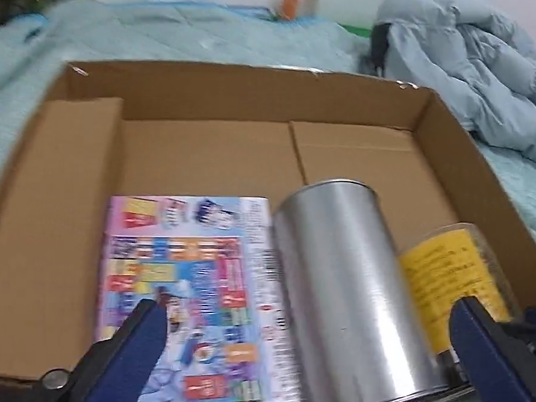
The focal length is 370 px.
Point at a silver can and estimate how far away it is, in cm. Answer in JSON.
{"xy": [347, 295], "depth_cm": 20.7}
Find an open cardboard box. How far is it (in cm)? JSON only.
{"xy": [4, 235], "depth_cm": 18.4}
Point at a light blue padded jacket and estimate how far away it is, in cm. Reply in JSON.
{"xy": [486, 79], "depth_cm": 50.5}
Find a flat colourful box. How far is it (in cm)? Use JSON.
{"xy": [191, 259], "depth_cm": 24.4}
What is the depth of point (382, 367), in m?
0.18
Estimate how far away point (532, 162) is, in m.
0.56
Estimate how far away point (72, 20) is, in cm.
54.2
